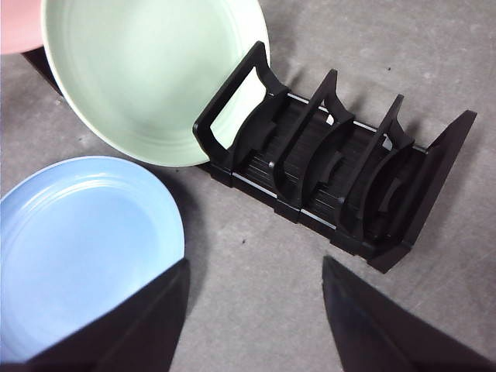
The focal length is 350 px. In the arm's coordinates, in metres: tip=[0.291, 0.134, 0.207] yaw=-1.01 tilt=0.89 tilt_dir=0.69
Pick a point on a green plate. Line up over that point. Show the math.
Green plate: pixel (152, 73)
Going straight down, the gripper lands at: (288, 331)
Error right in the image: about -0.103 m
Error up in the image: about 0.197 m
Image right, in the arm's axes = (cos(yaw), sin(yaw)) = (cos(-1.01), sin(-1.01)) = (0.532, -0.847)
Image up, in the arm's axes = (-sin(yaw), cos(yaw)) = (0.847, 0.532)
Move = error right * image right + error up * image up = -0.103 * (0.532, -0.847) + 0.197 * (0.847, 0.532) = (0.112, 0.192) m
New position = tip + move = (0.291, 0.134) + (0.112, 0.192) = (0.403, 0.326) m
Distance to move = sqrt(0.112^2 + 0.192^2) = 0.222 m
Already lined up (within 0.02 m)? 0.222 >= 0.02, so no
